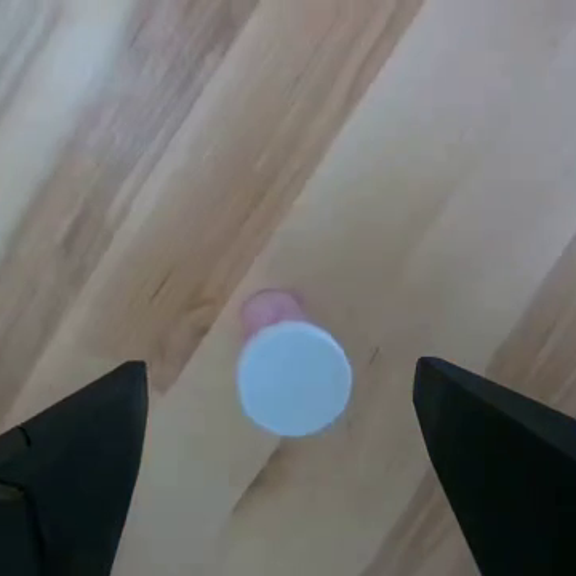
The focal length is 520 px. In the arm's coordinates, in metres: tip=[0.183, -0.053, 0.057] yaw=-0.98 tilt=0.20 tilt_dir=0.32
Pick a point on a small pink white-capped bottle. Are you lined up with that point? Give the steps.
Small pink white-capped bottle: pixel (292, 373)
Where the gripper would land: (275, 369)
Gap right in the picture ≈ 0.004 m
Gap up in the picture ≈ -0.001 m
Picture right, in the arm's axes = (cos(yaw), sin(yaw)) = (cos(-0.98), sin(-0.98)) = (0.557, -0.830)
Picture up, in the arm's axes = (-sin(yaw), cos(yaw)) = (0.830, 0.557)
Move = gap right × picture right + gap up × picture up = 0.004 × (0.557, -0.830) + (-0.001) × (0.830, 0.557) = (0.001, -0.004) m
New position = tip + move = (0.183, -0.053) + (0.001, -0.004) = (0.184, -0.057) m
Distance to move = √(0.001² + (-0.004)²) = 0.004 m
Lined up (within 0.02 m)? 0.004 < 0.02, so yes
